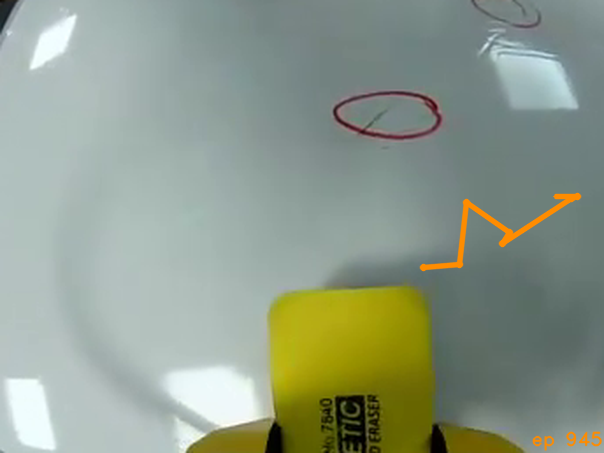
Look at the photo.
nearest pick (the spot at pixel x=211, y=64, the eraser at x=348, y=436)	eraser at x=348, y=436
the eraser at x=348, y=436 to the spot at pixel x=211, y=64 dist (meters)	0.184
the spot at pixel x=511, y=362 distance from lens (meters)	0.127
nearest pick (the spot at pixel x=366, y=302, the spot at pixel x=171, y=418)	spot at pixel x=366, y=302
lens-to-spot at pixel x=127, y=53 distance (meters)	0.200
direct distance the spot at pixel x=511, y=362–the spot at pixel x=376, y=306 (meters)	0.077
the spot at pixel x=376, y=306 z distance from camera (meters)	0.100
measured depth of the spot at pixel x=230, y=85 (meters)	0.178
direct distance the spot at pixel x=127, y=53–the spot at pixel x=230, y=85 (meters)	0.089
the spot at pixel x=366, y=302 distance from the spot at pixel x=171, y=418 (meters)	0.111
